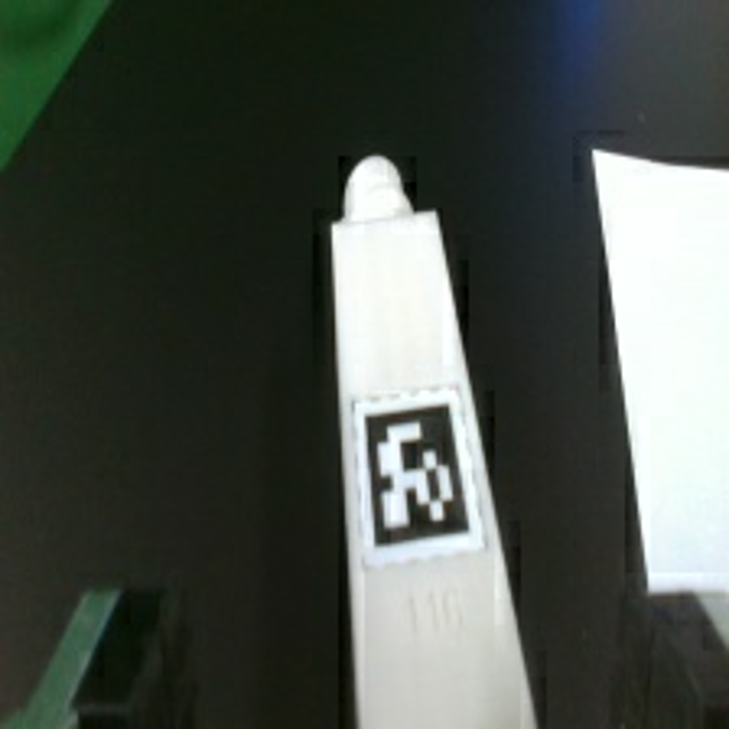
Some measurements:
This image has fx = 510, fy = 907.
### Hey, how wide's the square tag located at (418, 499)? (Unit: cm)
2.3 centimetres

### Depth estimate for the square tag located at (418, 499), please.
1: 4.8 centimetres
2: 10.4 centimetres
2: 10.4 centimetres

